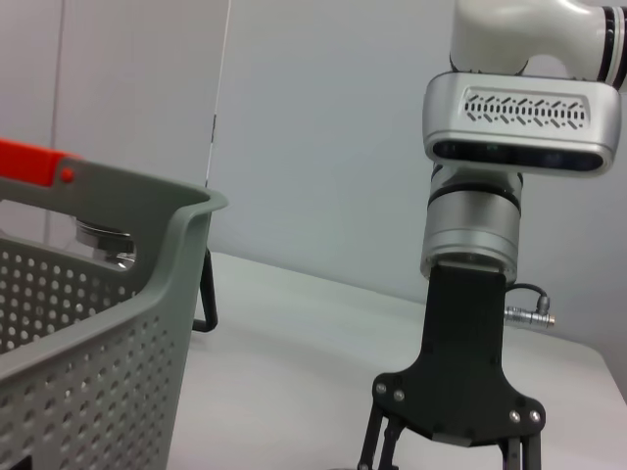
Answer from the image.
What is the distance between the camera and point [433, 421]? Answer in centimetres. 31.9 centimetres.
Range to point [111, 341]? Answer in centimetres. 24.2 centimetres.
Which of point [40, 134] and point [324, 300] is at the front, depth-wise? Point [40, 134].
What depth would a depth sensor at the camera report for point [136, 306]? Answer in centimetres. 24.7 centimetres.
